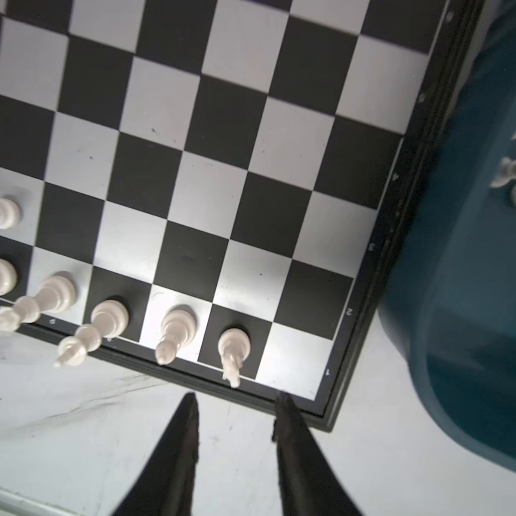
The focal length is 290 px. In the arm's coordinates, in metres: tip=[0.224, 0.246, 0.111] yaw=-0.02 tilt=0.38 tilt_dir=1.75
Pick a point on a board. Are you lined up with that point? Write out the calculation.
Board: at (186, 135)
Spot straight below the gripper: (240, 328)
Error right in the image ≈ -0.028 m
Error up in the image ≈ 0.098 m
Image right, in the arm's axes = (cos(yaw), sin(yaw)) = (cos(-0.02), sin(-0.02)) = (1.000, -0.020)
Image up, in the arm's axes = (-sin(yaw), cos(yaw)) = (0.020, 1.000)
Move = error right × image right + error up × image up = -0.028 × (1.000, -0.020) + 0.098 × (0.020, 1.000) = (-0.026, 0.099) m
Goal = tip + move = (0.224, 0.246) + (-0.026, 0.099) = (0.198, 0.345) m
Length of the move = √((-0.026)² + 0.099²) = 0.102 m
Lined up (within 0.02 m)? 0.102 ≥ 0.02, so no
